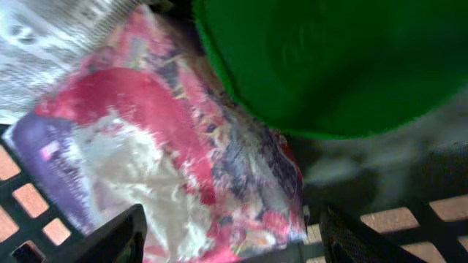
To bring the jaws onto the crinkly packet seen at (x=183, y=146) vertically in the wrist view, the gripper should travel 2.3 centimetres up.
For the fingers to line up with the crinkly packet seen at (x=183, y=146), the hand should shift 2.0 centimetres to the left.
